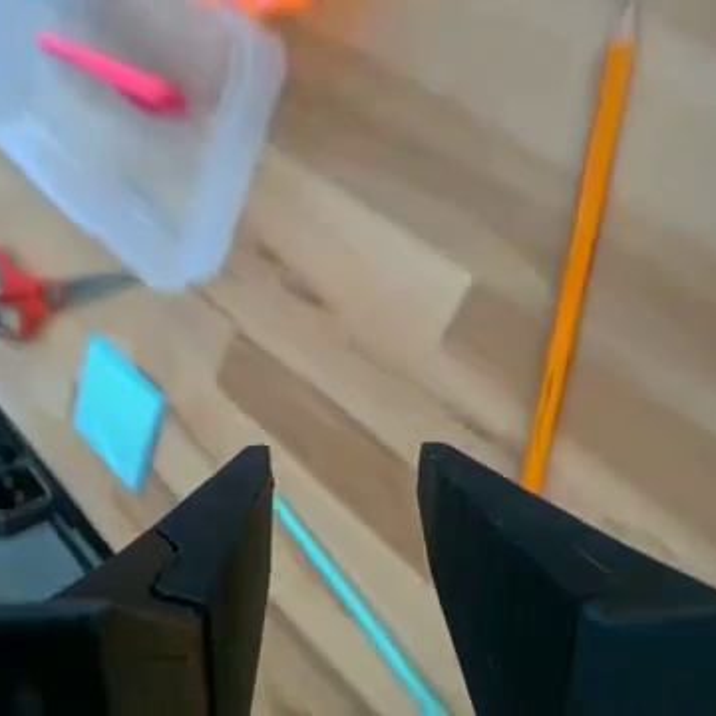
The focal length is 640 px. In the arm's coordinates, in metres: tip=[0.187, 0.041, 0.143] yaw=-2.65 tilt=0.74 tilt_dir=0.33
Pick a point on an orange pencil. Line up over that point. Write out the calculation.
Orange pencil: at (575, 299)
Going straight down, the gripper lands at: (628, 331)
Error right in the picture: about -0.019 m
Error up in the picture: about 0.010 m
Picture right, in the arm's axes = (cos(yaw), sin(yaw)) = (cos(-2.65), sin(-2.65)) = (-0.882, -0.472)
Picture up, in the arm's axes = (-sin(yaw), cos(yaw)) = (0.472, -0.882)
Move = error right * picture right + error up * picture up = -0.019 * (-0.882, -0.472) + 0.010 * (0.472, -0.882) = (0.021, 0.000) m
Goal = tip + move = (0.187, 0.041) + (0.021, 0.000) = (0.208, 0.041) m
Length of the move = sqrt(0.021^2 + 0.000^2) = 0.021 m
Already lined up (within 0.02 m)? 0.021 >= 0.02, so no
